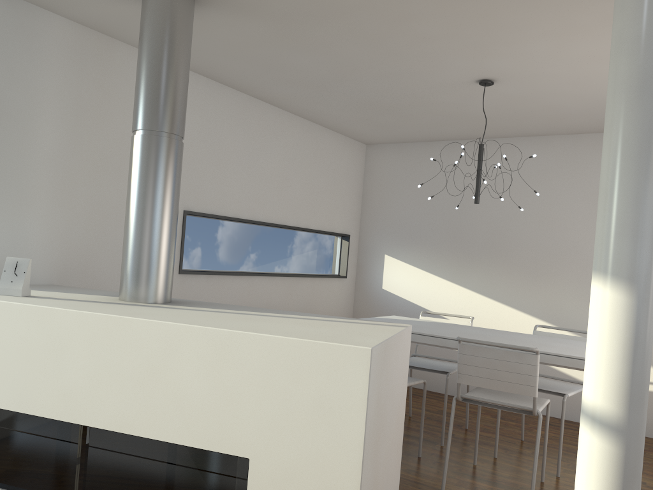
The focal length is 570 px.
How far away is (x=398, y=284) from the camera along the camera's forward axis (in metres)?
5.17

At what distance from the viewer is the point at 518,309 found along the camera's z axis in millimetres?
4568

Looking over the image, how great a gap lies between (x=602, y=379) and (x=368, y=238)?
402 cm

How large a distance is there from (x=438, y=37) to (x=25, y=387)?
2342 mm

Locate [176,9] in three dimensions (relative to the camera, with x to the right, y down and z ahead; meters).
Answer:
(-0.63, -1.05, 2.38)

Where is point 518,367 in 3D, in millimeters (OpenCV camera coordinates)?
(892, 501, 2622)

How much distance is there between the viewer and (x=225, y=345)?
1785 millimetres

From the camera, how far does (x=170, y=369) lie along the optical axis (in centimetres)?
184

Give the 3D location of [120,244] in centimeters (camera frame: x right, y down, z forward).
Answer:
(-118, -9, 322)

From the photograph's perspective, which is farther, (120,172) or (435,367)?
(435,367)

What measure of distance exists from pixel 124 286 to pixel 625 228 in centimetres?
188

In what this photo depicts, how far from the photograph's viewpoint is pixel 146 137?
2.36 m

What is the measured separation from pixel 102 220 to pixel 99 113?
0.58 m

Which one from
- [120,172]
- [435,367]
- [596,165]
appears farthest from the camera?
[596,165]

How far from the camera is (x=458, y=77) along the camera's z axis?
10.8 ft

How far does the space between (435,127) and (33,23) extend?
291 cm

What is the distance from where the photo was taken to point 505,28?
257 cm

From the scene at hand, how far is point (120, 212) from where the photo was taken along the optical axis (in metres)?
3.21

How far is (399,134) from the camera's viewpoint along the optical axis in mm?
4858

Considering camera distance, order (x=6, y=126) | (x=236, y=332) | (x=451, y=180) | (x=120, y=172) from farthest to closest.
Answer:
1. (x=451, y=180)
2. (x=120, y=172)
3. (x=6, y=126)
4. (x=236, y=332)

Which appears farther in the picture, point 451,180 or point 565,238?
point 451,180

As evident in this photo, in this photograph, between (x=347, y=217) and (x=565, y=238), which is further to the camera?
(x=347, y=217)

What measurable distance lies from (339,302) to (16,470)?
135 inches
